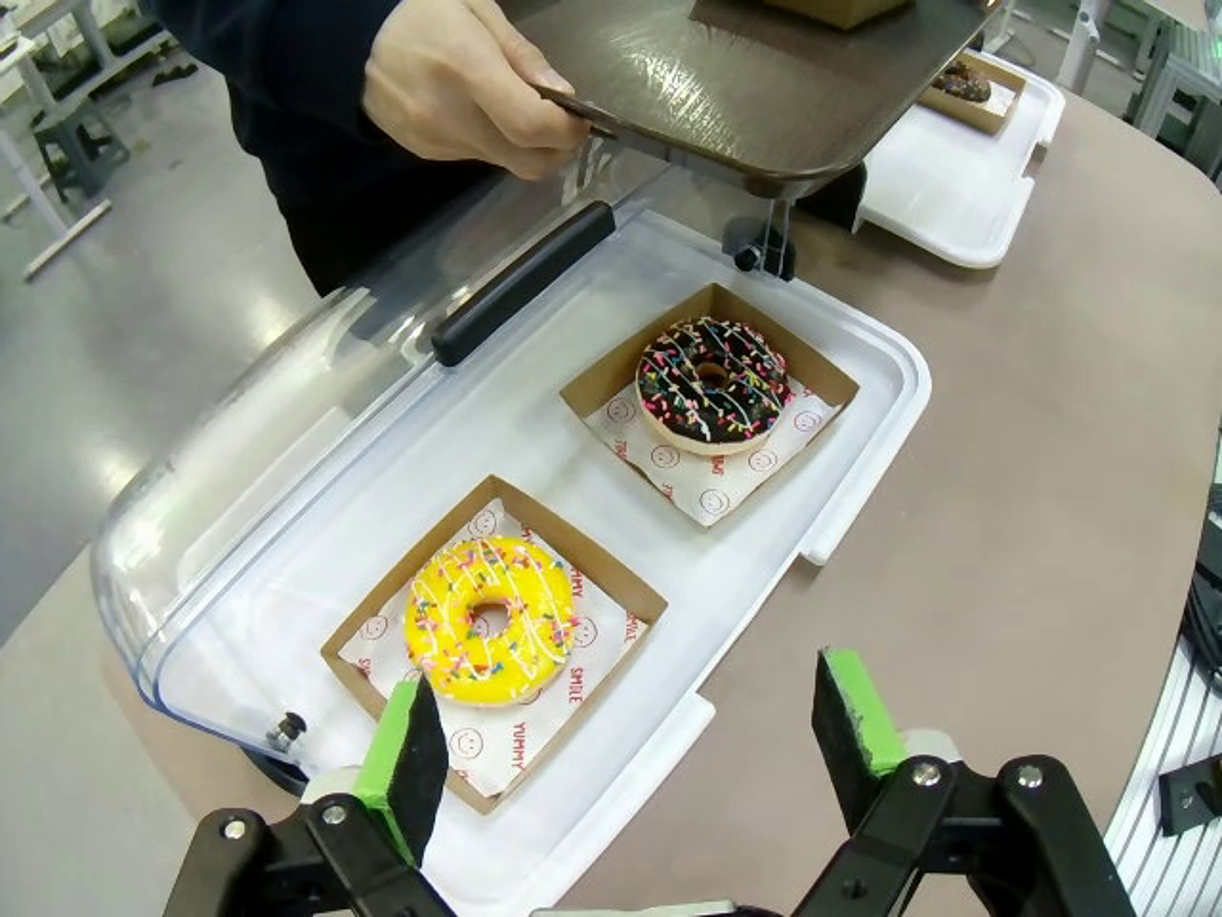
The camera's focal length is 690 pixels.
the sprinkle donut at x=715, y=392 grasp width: 9.2 centimeters.
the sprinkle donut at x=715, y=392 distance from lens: 40.9 centimeters.
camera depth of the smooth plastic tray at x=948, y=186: 55.9 centimeters.
